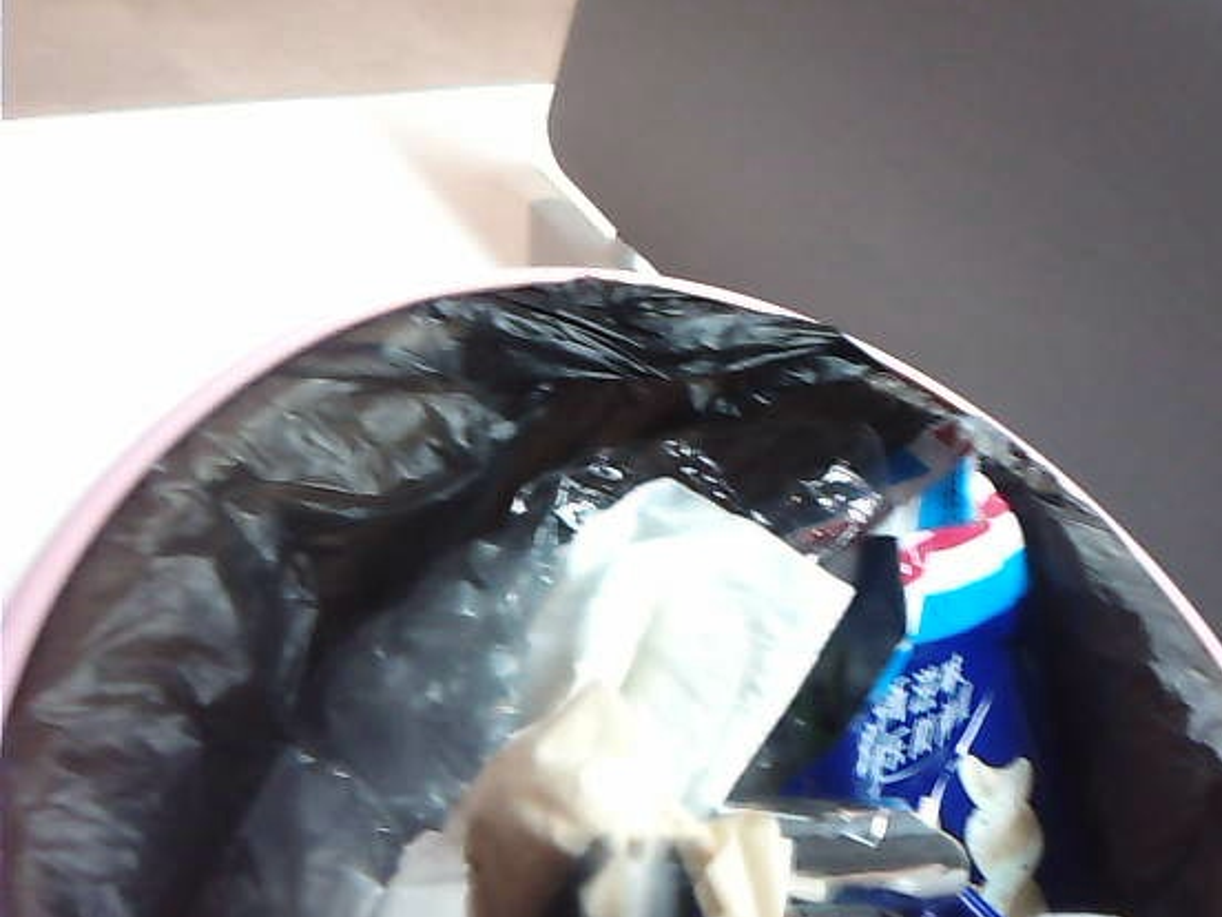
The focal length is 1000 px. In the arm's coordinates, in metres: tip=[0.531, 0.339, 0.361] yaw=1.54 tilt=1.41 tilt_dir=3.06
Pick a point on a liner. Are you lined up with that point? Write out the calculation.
Liner: pixel (291, 592)
Where the gripper would land, going straight down: (627, 845)
Gap right in the picture ~ -0.049 m
Gap up in the picture ~ 0.072 m
Picture right, in the arm's axes = (cos(yaw), sin(yaw)) = (cos(1.54), sin(1.54)) = (0.031, 1.000)
Picture up, in the arm's axes = (-sin(yaw), cos(yaw)) = (-1.000, 0.031)
Move = gap right * picture right + gap up * picture up = -0.049 * (0.031, 1.000) + 0.072 * (-1.000, 0.031) = (-0.074, -0.047) m
Goal = tip + move = (0.531, 0.339) + (-0.074, -0.047) = (0.457, 0.292) m
Distance to move = sqrt((-0.074)**2 + (-0.047)**2) = 0.088 m
Lined up (within 0.02 m)? 0.088 >= 0.02, so no
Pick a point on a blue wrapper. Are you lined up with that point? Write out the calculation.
Blue wrapper: pixel (941, 701)
Where the gripper would land, going straight down: (627, 845)
Gap right in the picture ~ 0.087 m
Gap up in the picture ~ 0.087 m
Picture right, in the arm's axes = (cos(yaw), sin(yaw)) = (cos(1.54), sin(1.54)) = (0.031, 1.000)
Picture up, in the arm's axes = (-sin(yaw), cos(yaw)) = (-1.000, 0.031)
Move = gap right * picture right + gap up * picture up = 0.087 * (0.031, 1.000) + 0.087 * (-1.000, 0.031) = (-0.084, 0.090) m
Goal = tip + move = (0.531, 0.339) + (-0.084, 0.090) = (0.447, 0.429) m
Distance to move = sqrt((-0.084)**2 + 0.090**2) = 0.123 m
Lined up (within 0.02 m)? 0.123 >= 0.02, so no
